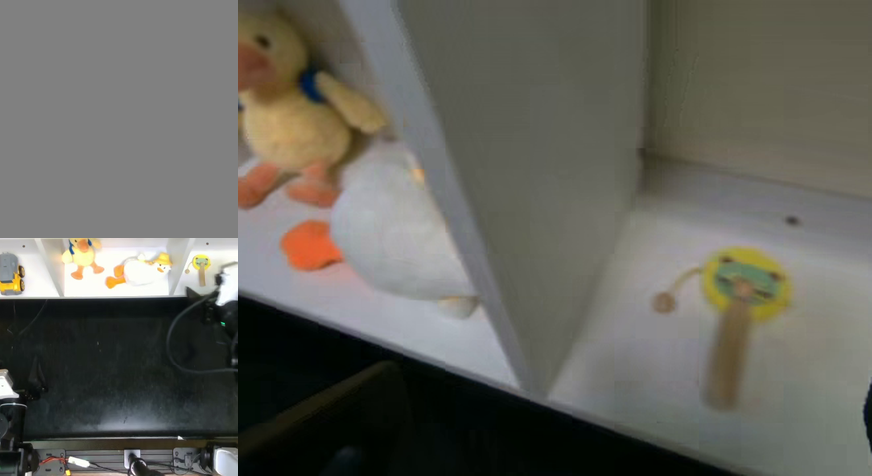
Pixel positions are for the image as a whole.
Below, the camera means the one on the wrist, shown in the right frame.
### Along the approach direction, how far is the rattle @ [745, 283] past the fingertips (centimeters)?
That'd be 14.4 centimeters.

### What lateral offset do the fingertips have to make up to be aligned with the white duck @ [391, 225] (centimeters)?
Roughly 11.1 centimeters left.

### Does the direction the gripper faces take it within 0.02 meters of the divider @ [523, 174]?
No

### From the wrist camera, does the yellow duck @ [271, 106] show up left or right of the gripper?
Left!

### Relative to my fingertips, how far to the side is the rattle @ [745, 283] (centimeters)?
Close to 7.5 centimeters right.

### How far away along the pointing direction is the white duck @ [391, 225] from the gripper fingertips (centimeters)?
12.0 centimeters from the fingertips.

